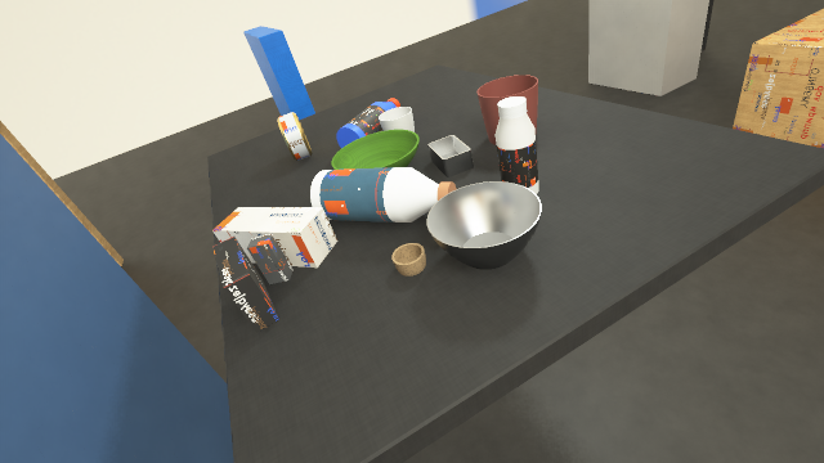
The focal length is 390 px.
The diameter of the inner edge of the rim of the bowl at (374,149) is 13.1 cm.
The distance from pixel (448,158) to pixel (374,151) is 15.6 cm.
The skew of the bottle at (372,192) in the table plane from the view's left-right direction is 22°.
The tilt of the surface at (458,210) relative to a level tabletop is 64°.
